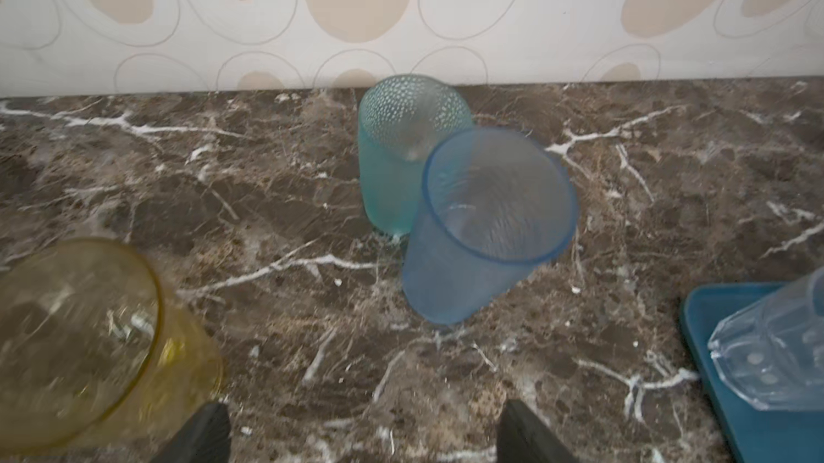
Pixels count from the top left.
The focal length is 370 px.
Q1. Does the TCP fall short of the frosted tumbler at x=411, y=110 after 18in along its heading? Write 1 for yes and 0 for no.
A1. 0

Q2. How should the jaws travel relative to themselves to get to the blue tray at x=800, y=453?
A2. right by 12.4in; down by 7.0in; forward by 4.0in

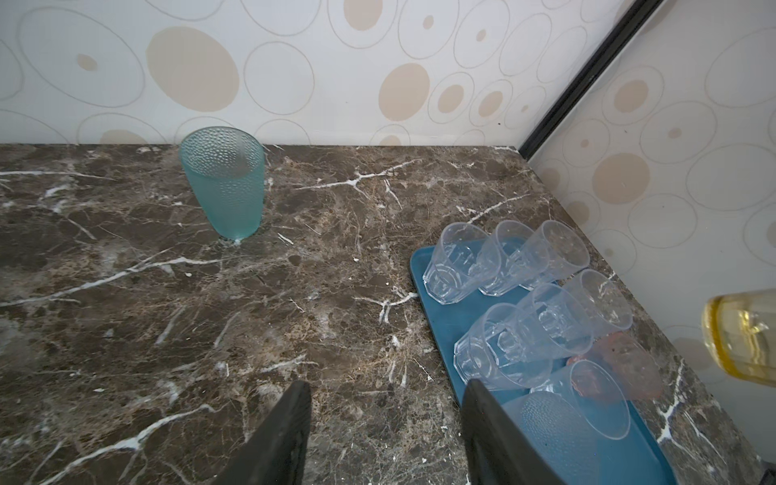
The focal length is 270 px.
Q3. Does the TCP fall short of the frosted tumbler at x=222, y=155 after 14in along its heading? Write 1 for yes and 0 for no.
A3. 0

